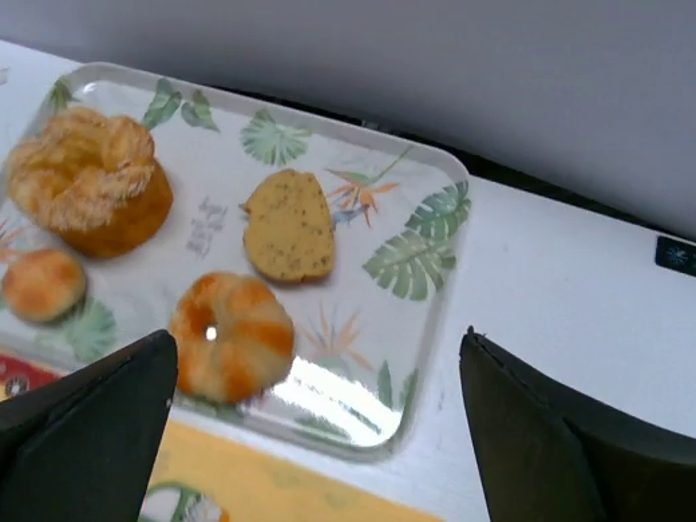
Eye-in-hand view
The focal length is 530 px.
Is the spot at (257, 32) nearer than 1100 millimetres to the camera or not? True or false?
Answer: True
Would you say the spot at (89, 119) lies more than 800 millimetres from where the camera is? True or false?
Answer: False
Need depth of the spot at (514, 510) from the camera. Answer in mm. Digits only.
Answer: 104
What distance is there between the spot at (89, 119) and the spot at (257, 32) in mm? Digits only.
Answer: 168
